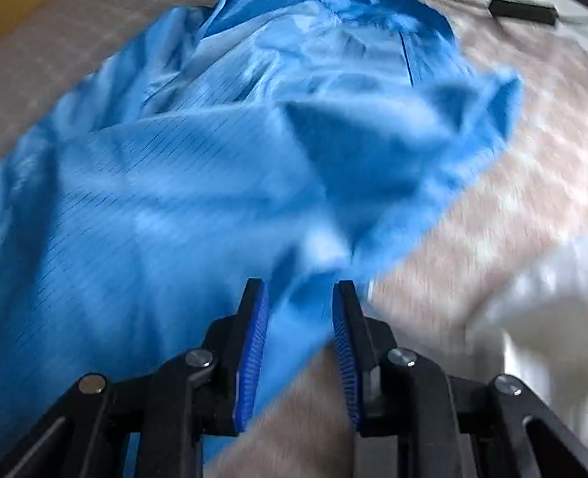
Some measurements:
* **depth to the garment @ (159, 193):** 7.8 inches
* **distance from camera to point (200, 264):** 7.5 inches
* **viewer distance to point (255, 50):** 9.8 inches
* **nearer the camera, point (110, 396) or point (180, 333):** Point (110, 396)
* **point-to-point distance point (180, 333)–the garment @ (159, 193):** 3.2 inches
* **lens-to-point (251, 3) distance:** 10.6 inches
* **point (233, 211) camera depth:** 7.8 inches
